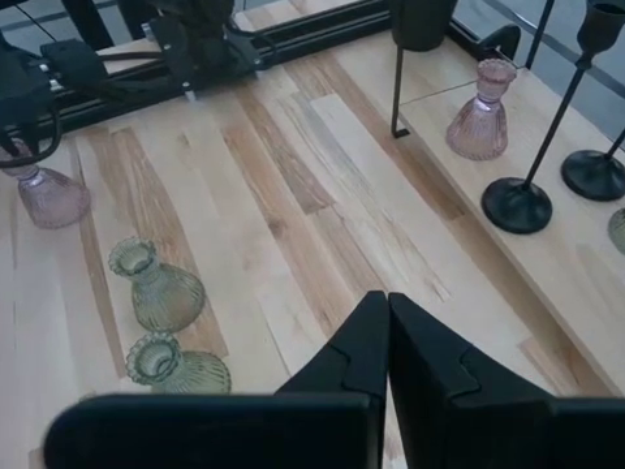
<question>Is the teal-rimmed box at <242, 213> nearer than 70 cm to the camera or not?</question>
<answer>No teal-rimmed box visible</answer>
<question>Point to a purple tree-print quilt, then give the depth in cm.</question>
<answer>Can't see any purple tree-print quilt</answer>
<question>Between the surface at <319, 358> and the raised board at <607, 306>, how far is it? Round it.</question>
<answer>38 cm</answer>
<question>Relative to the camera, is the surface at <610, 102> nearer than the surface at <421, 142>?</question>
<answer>No</answer>
